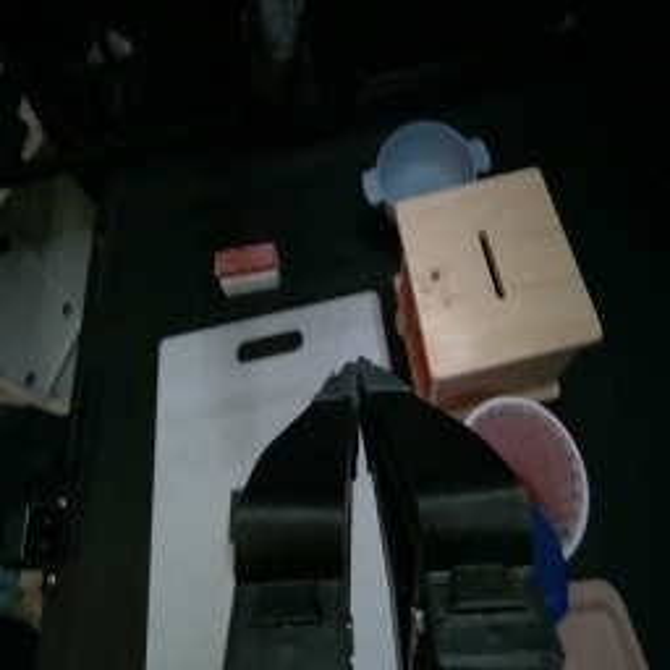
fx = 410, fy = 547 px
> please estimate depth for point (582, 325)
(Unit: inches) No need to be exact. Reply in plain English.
14 inches or so.
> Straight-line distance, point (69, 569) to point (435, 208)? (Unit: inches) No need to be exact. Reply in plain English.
Around 19 inches.
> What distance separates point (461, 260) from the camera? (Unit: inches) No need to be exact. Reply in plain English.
I'd say 15 inches.
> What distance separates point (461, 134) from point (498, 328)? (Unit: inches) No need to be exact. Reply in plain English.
I'd say 12 inches.
